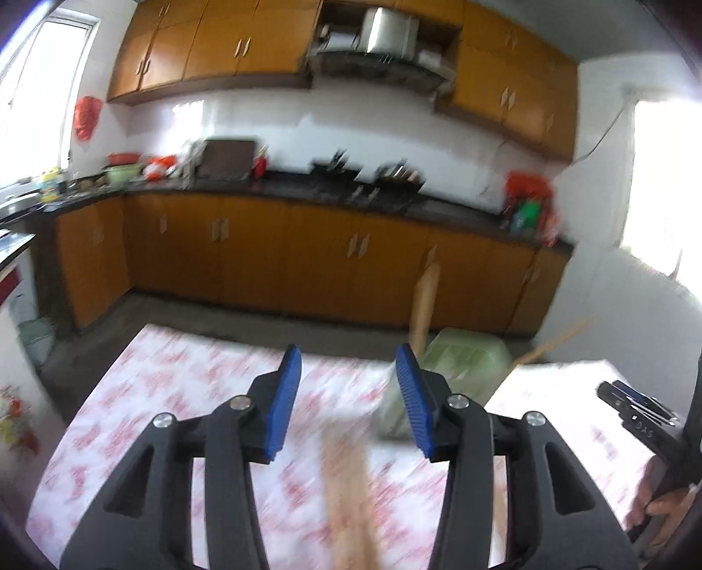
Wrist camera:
Please determine how far apart the surface at (289, 152) and the surface at (317, 298) are. I need it in m. 1.03 metres
Is the surface at (363, 120) nearer than 1 metre to the camera or not? (Y/N) N
Depth check: which is nearer the camera, the surface at (296, 371) or the surface at (289, 152)? The surface at (296, 371)
Depth to the surface at (534, 94), please. I need it in m. 1.16 metres
So how far away from us is the surface at (177, 257) in this picture in m? 1.37 metres
distance the surface at (399, 257) and the surface at (534, 94)
I need it in m. 1.56 metres
How far apart are the surface at (177, 257) and the surface at (296, 371) in real space, point to point in m? 1.62 metres
